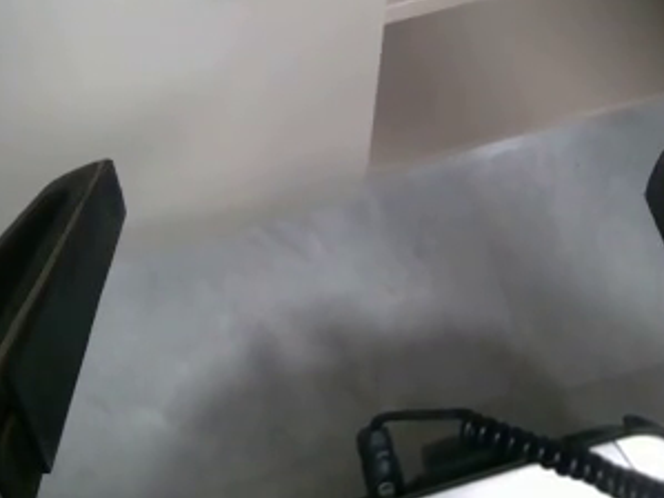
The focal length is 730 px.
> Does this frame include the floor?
yep
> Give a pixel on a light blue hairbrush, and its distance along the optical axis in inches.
This image doesn't seem to have a light blue hairbrush in it.
